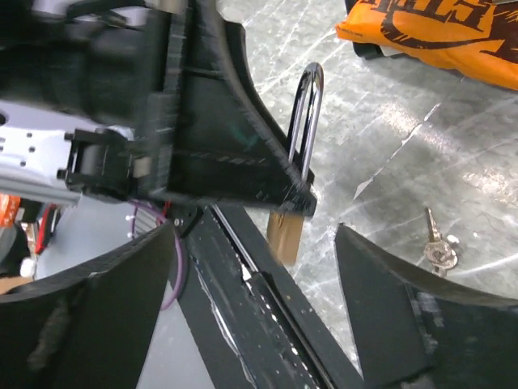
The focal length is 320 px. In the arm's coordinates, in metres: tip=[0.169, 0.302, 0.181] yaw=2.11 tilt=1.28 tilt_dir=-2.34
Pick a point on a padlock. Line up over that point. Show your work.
Padlock: at (285, 226)
Spot straight below the gripper: (388, 260)
Gap right in the picture ≈ -0.011 m
Gap up in the picture ≈ 0.010 m
Picture right, in the arm's axes = (cos(yaw), sin(yaw)) = (cos(2.11), sin(2.11)) = (-0.513, 0.858)
Picture up, in the arm's axes = (-sin(yaw), cos(yaw)) = (-0.858, -0.513)
Move = gap right · picture right + gap up · picture up = -0.011 · (-0.513, 0.858) + 0.010 · (-0.858, -0.513) = (-0.003, -0.015) m
Goal = tip + move = (0.169, 0.302) + (-0.003, -0.015) = (0.166, 0.287) m
Length of the move = √((-0.003)² + (-0.015)²) = 0.015 m
Lined up before the move (within 0.02 m)? 0.015 < 0.02, so yes
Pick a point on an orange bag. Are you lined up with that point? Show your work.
Orange bag: at (468, 36)
Spot straight below the gripper: (388, 260)
Gap right in the picture ≈ 0.091 m
Gap up in the picture ≈ 0.141 m
Picture right, in the arm's axes = (cos(yaw), sin(yaw)) = (cos(2.11), sin(2.11)) = (-0.513, 0.858)
Picture up, in the arm's axes = (-sin(yaw), cos(yaw)) = (-0.858, -0.513)
Move = gap right · picture right + gap up · picture up = 0.091 · (-0.513, 0.858) + 0.141 · (-0.858, -0.513) = (-0.168, 0.006) m
Goal = tip + move = (0.169, 0.302) + (-0.168, 0.006) = (0.001, 0.308) m
Length of the move = √((-0.168)² + 0.006²) = 0.168 m
Lined up (within 0.02 m)? 0.168 ≥ 0.02, so no
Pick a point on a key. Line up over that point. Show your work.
Key: at (439, 253)
Spot straight below the gripper: (388, 260)
Gap right in the picture ≈ 0.040 m
Gap up in the picture ≈ 0.003 m
Picture right, in the arm's axes = (cos(yaw), sin(yaw)) = (cos(2.11), sin(2.11)) = (-0.513, 0.858)
Picture up, in the arm's axes = (-sin(yaw), cos(yaw)) = (-0.858, -0.513)
Move = gap right · picture right + gap up · picture up = 0.040 · (-0.513, 0.858) + 0.003 · (-0.858, -0.513) = (-0.023, 0.033) m
Goal = tip + move = (0.169, 0.302) + (-0.023, 0.033) = (0.146, 0.335) m
Length of the move = √((-0.023)² + 0.033²) = 0.040 m
Lined up before the move (within 0.02 m)? 0.040 ≥ 0.02, so no
